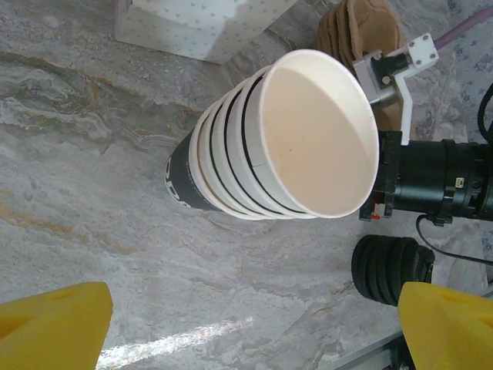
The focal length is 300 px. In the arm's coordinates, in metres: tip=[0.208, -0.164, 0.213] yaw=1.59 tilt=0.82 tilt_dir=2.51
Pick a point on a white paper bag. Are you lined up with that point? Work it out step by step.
White paper bag: pixel (200, 27)
Spot straight below the gripper: (128, 261)
Gap right in the picture ≈ 0.035 m
Gap up in the picture ≈ 0.200 m
Picture right, in the arm's axes = (cos(yaw), sin(yaw)) = (cos(1.59), sin(1.59)) = (-0.019, 1.000)
Picture up, in the arm's axes = (-sin(yaw), cos(yaw)) = (-1.000, -0.019)
Move = gap right × picture right + gap up × picture up = 0.035 × (-0.019, 1.000) + 0.200 × (-1.000, -0.019) = (-0.201, 0.031) m
Target = tip + move = (0.208, -0.164) + (-0.201, 0.031) = (0.007, -0.133) m
Length of the move = √((-0.201)² + 0.031²) = 0.203 m
Lined up (within 0.02 m)? 0.203 ≥ 0.02, so no
